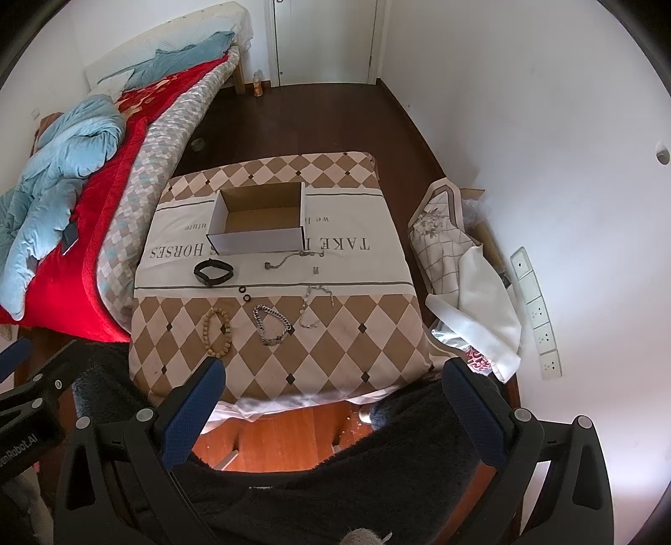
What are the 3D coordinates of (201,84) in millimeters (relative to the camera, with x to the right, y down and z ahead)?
(-679, -1028, 898)

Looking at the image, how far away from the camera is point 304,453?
705 mm

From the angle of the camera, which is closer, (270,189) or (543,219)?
(270,189)

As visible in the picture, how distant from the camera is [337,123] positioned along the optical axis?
1468 millimetres

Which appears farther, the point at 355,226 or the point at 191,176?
the point at 191,176

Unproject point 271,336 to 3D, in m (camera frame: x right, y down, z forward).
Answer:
(-0.105, 0.088, 0.425)

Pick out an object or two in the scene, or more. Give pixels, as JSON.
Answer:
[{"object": "thin chain", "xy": [302, 310]}]

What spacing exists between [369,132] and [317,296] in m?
1.411

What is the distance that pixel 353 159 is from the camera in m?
0.627

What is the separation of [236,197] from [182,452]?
1.721ft

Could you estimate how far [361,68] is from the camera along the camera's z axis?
1676 mm

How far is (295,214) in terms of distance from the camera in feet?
1.761

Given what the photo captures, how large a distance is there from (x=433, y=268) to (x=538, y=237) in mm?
386

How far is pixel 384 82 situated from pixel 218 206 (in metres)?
2.122

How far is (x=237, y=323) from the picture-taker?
0.430 m

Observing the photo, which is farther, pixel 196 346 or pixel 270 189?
pixel 270 189

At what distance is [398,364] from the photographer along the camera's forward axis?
1.352ft

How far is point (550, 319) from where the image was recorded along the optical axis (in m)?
0.585
